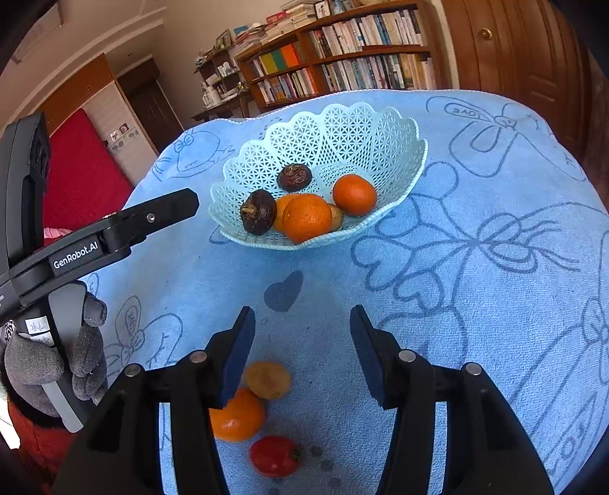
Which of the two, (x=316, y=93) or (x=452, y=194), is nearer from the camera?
(x=452, y=194)

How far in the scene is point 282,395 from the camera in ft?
0.407

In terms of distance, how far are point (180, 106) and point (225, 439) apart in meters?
5.065

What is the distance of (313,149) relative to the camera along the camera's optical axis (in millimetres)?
282

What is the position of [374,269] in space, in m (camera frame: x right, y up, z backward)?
(0.054, -0.013, -0.170)

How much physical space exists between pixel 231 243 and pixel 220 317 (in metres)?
0.089

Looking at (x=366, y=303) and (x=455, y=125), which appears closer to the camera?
(x=366, y=303)

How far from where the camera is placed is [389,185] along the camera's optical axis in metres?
0.208

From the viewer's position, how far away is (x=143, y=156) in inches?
105.39

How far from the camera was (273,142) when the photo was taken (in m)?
0.281

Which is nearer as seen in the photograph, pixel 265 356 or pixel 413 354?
pixel 413 354

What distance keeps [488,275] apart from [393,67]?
131.1 centimetres

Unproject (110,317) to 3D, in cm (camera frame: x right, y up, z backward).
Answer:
(-27.6, -9.5, -24.3)

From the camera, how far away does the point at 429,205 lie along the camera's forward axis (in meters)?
0.186

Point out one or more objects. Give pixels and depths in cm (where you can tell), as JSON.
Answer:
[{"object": "small tan fruit", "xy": [268, 380], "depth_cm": 12.3}, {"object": "terry cloth", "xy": [475, 304], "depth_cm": 12.2}, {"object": "orange", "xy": [238, 417], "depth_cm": 10.6}, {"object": "tomato", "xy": [274, 455]}]

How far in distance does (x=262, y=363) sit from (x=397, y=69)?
54.82 inches

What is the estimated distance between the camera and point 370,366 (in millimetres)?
81

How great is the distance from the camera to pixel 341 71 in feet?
3.686
